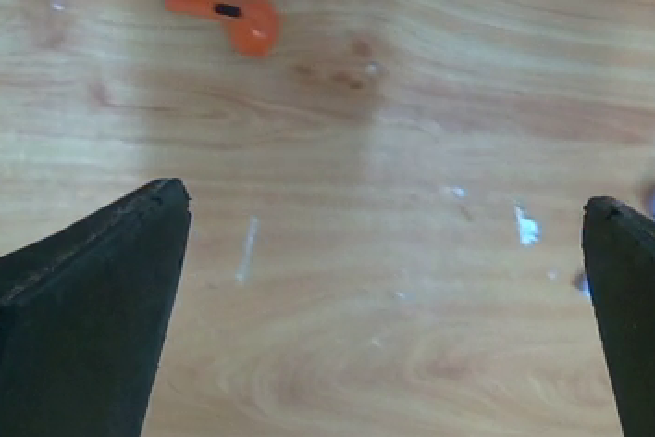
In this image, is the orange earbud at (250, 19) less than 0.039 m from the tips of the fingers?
no
